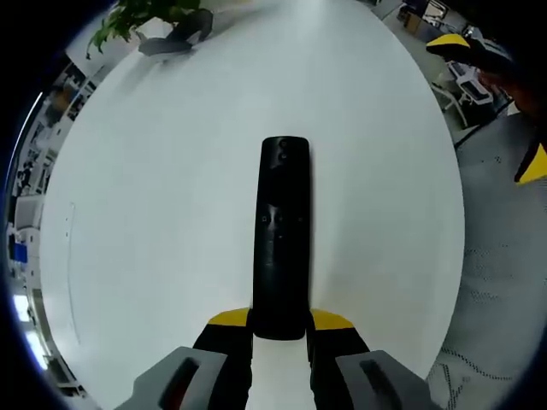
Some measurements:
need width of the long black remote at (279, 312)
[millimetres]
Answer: 37
